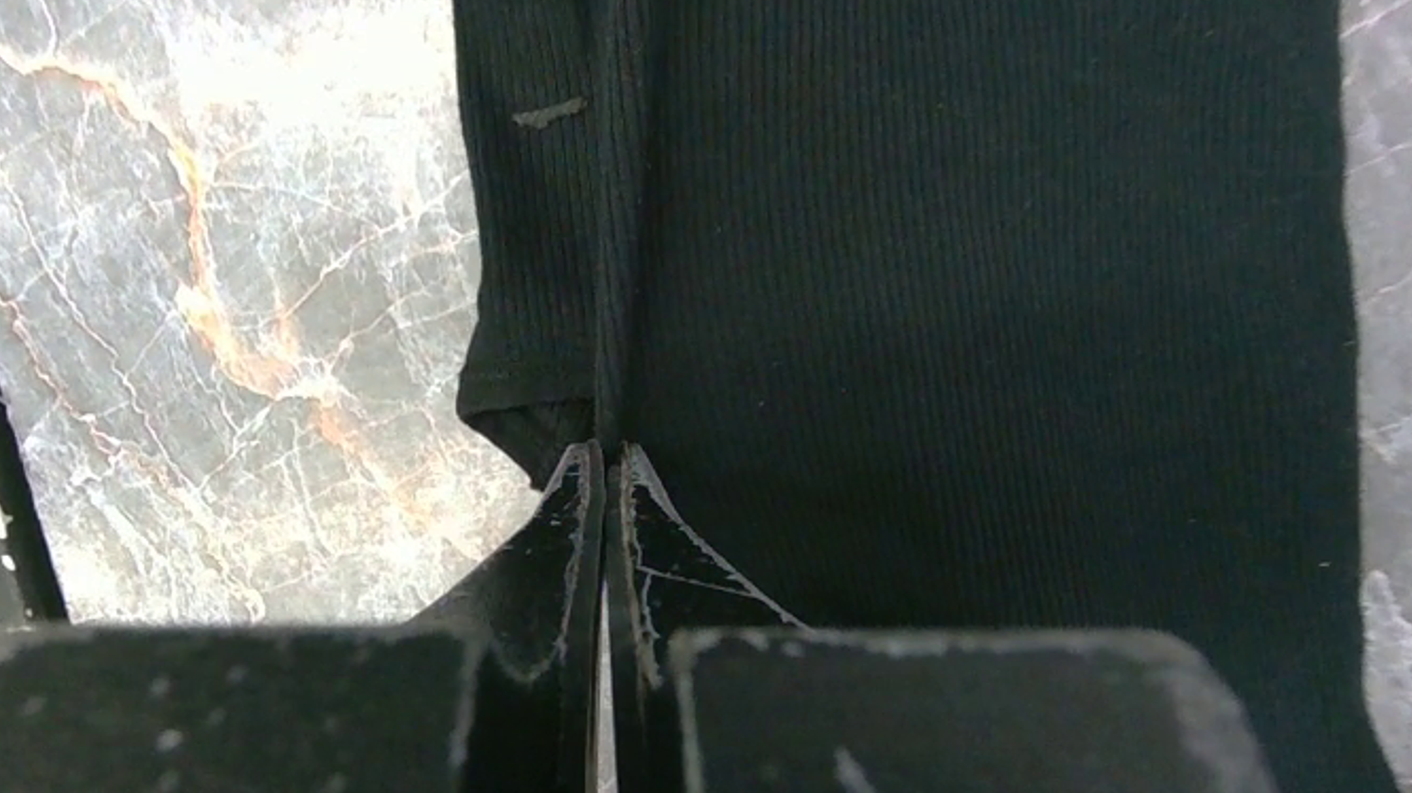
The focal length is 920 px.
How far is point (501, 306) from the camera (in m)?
0.165
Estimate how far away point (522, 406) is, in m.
0.168
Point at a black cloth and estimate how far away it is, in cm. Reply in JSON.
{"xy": [899, 100], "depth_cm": 15.3}
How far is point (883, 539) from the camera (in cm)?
16.4
